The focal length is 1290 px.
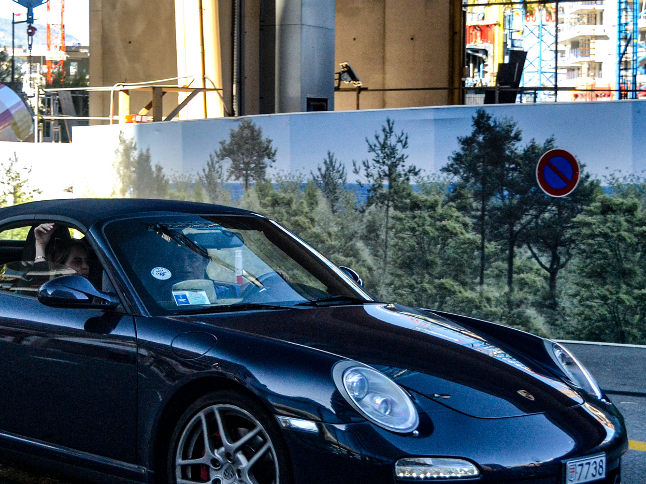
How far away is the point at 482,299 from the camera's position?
1164 centimetres

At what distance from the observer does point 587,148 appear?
1126cm

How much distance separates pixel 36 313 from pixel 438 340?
1.74 metres

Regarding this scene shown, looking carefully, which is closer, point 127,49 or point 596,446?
point 596,446

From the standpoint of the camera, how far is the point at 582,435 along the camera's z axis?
4759 millimetres

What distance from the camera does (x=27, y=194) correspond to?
1524cm

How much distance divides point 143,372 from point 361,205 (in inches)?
293

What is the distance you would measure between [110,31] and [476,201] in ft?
61.5

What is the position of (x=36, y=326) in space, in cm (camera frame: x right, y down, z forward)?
(-122, 36, 548)

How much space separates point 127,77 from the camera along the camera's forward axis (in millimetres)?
28322

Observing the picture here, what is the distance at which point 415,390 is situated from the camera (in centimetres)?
465

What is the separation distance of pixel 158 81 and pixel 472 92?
810 cm

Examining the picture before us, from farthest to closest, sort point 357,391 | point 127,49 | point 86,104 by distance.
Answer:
point 86,104, point 127,49, point 357,391

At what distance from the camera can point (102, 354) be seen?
204 inches

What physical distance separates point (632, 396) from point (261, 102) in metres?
14.8

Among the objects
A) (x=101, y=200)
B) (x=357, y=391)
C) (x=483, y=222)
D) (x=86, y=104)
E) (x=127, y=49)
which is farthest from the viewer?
(x=86, y=104)

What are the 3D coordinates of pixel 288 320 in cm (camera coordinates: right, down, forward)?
(-14, 31, 518)

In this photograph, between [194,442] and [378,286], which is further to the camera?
[378,286]

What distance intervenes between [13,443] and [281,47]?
57.9 feet

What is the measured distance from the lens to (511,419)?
465 centimetres

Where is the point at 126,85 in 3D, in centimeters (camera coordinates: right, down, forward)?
(-352, -281, 2311)

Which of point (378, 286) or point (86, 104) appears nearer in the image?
point (378, 286)

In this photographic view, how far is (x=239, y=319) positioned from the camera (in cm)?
512
